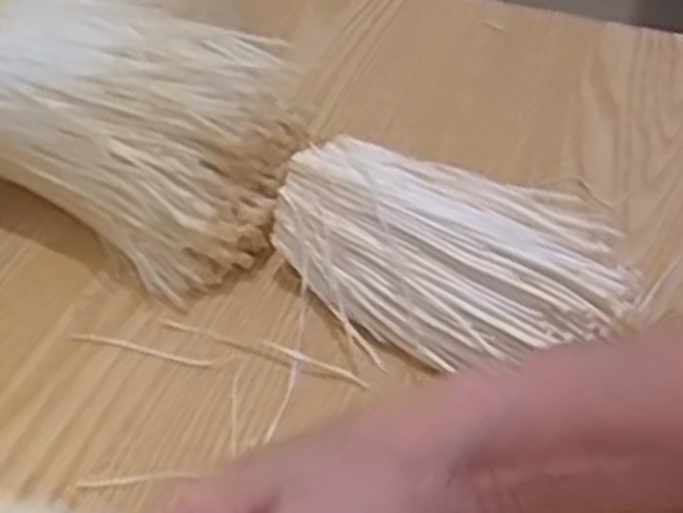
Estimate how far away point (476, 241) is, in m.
0.388
